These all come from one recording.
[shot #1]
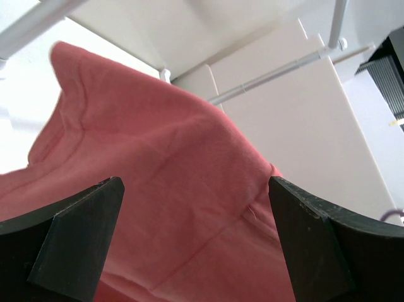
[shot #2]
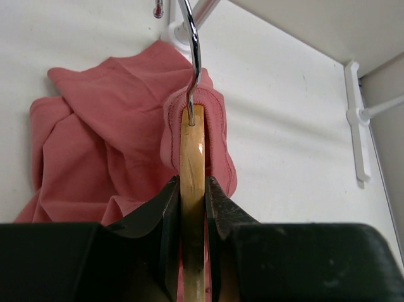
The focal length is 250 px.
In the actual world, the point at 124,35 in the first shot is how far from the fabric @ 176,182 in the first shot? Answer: 578mm.
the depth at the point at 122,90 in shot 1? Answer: 174mm.
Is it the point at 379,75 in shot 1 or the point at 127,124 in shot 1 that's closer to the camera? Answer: The point at 127,124 in shot 1.
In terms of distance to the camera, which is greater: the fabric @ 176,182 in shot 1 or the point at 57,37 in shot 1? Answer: The point at 57,37 in shot 1.
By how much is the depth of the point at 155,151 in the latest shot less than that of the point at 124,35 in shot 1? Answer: 319mm.
